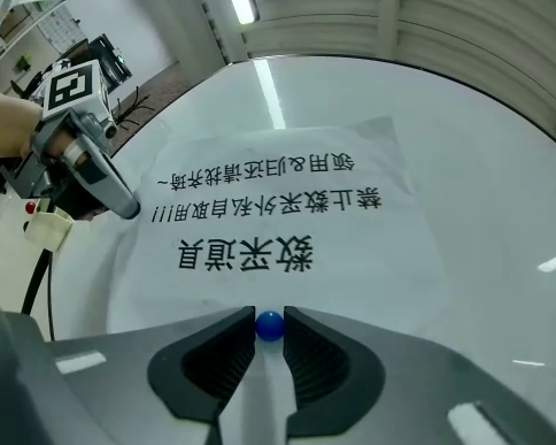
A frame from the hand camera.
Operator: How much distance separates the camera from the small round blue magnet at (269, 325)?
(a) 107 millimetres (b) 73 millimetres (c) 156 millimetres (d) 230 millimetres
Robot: a
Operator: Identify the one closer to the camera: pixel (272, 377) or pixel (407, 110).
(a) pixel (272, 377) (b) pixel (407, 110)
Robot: a
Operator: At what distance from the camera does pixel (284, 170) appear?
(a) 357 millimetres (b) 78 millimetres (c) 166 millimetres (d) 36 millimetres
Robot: c
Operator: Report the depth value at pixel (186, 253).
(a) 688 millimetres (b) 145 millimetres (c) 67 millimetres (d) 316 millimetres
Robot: b
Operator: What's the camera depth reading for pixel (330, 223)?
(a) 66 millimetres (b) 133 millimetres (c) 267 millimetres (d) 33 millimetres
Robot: b
